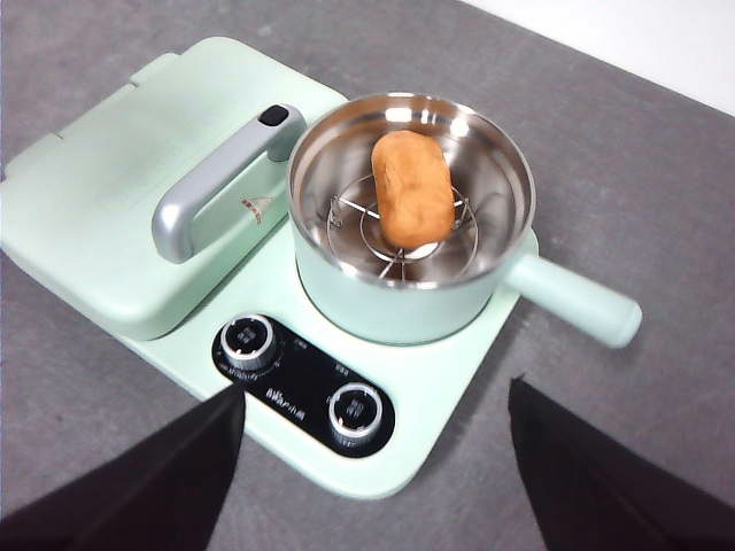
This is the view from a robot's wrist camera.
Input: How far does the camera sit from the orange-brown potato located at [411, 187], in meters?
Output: Around 0.33 m
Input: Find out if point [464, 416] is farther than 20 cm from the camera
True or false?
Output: True
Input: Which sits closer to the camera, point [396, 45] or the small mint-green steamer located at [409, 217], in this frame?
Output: The small mint-green steamer located at [409, 217]
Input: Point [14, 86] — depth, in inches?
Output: Around 21 in
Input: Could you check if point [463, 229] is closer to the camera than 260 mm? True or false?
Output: False
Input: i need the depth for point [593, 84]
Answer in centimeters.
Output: Around 60 cm
